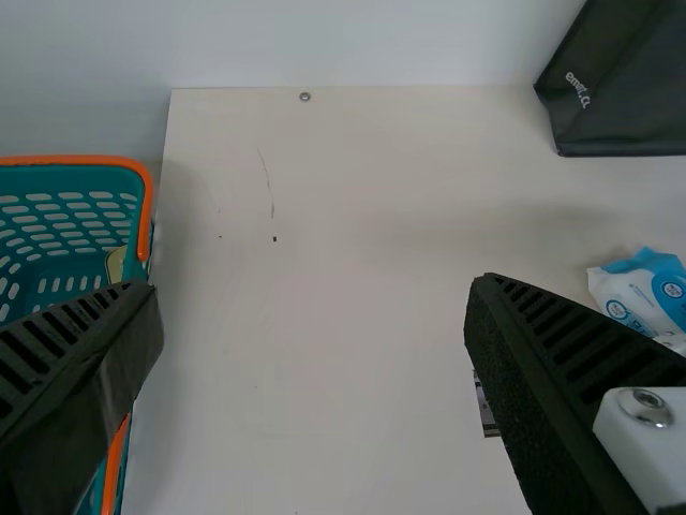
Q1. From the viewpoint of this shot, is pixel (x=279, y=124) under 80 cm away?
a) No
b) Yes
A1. b) Yes

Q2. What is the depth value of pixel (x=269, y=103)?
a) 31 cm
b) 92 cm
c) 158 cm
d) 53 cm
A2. d) 53 cm

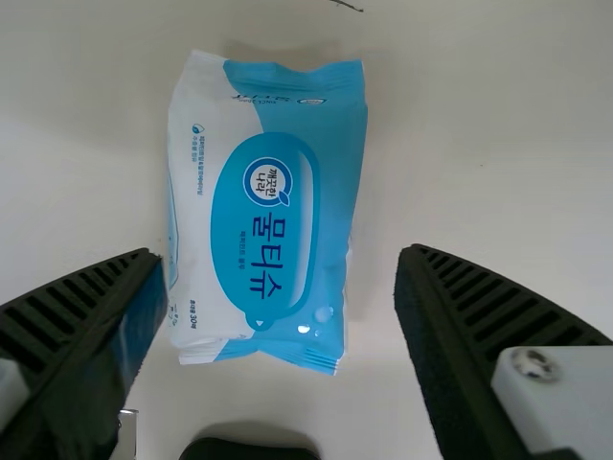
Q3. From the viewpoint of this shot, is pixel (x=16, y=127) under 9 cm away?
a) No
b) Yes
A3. a) No

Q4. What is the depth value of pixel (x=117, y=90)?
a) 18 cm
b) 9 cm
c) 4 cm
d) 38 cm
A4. a) 18 cm

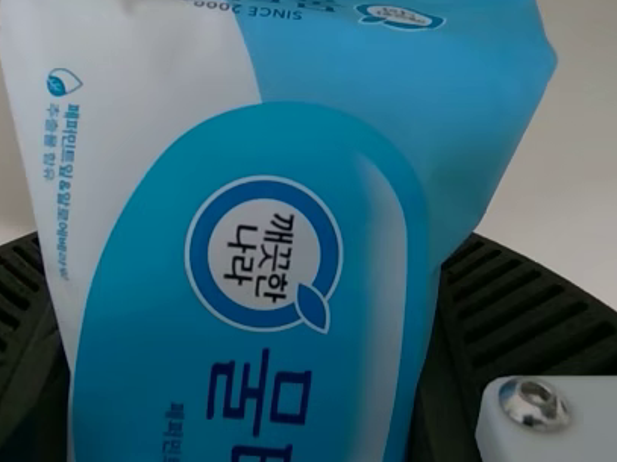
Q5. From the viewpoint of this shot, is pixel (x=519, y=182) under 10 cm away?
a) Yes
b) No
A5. b) No

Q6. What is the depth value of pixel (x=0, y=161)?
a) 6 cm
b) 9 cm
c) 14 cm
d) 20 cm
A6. c) 14 cm

